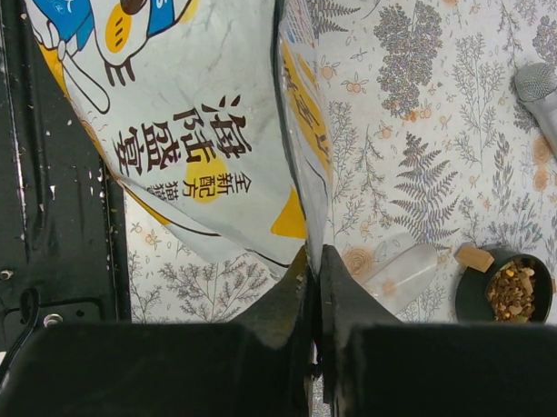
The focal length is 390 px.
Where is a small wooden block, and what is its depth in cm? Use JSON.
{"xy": [473, 258], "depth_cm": 47.3}
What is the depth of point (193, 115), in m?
0.163
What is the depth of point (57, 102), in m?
0.320
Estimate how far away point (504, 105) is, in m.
0.502
